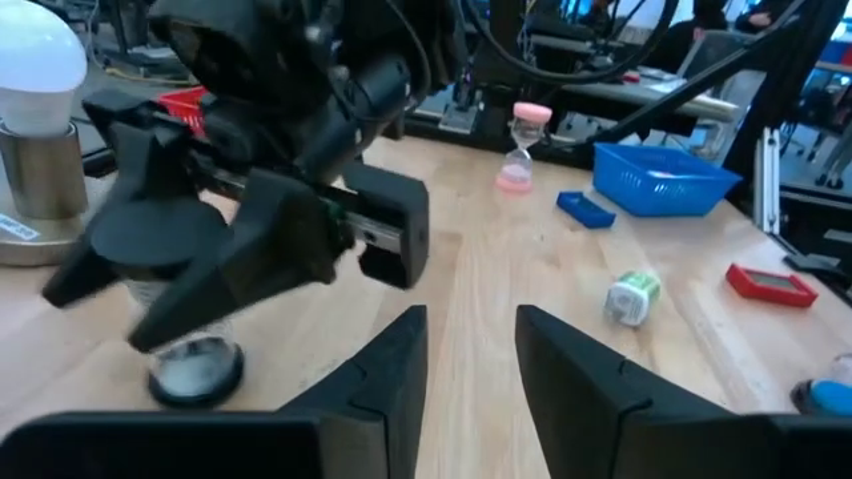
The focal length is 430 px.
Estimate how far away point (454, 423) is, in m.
0.225
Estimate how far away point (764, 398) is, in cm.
27.6
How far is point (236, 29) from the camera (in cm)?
14.7
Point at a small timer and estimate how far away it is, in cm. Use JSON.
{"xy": [767, 286], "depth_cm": 38.0}
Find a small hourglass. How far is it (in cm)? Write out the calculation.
Pixel: (534, 115)
Opposite edges: (513, 192), (534, 104)
Span in the image = sqrt((534 - 513)^2 + (192 - 104)^2) = 90 px
Real span: about 10.4 cm
Distance from the camera = focal length * real span / span in the image = 430 * 10.4 / 90 = 49.7 cm
